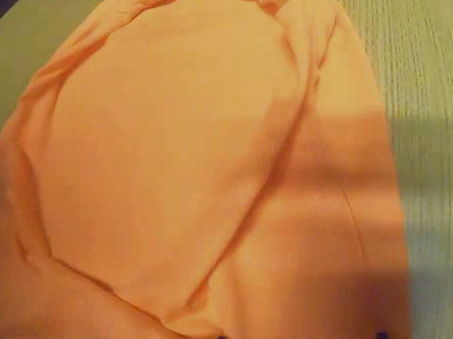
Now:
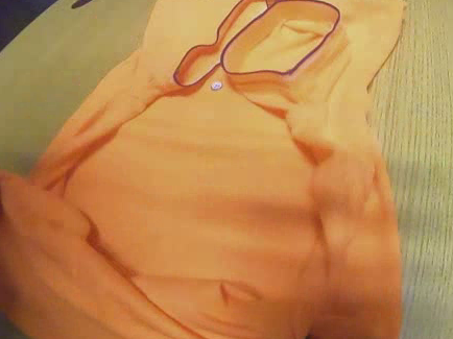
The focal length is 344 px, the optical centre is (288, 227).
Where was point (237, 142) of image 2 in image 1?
[214, 19]
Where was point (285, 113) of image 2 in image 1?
out of view
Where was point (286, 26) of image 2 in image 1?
out of view
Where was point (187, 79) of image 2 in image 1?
out of view
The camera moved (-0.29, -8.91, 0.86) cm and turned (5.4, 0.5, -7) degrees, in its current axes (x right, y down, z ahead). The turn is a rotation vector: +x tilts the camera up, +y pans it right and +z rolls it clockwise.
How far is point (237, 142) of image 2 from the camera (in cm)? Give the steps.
In image 1: (214, 19)
Lens distortion: too large to triangulate
Estimated depth: about 19.6 cm
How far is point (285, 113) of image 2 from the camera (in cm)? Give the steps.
In image 1: out of view, so can't triangulate
Estimated depth: about 19.7 cm
